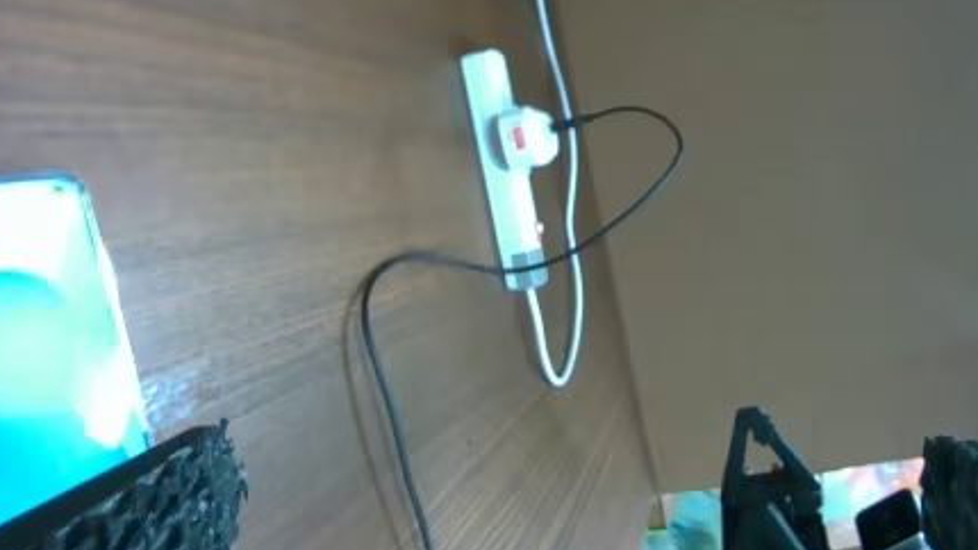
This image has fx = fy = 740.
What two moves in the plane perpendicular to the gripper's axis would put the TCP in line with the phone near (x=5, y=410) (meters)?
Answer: left: 0.165; down: 0.068
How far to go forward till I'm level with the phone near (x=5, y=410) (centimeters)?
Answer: 8.8
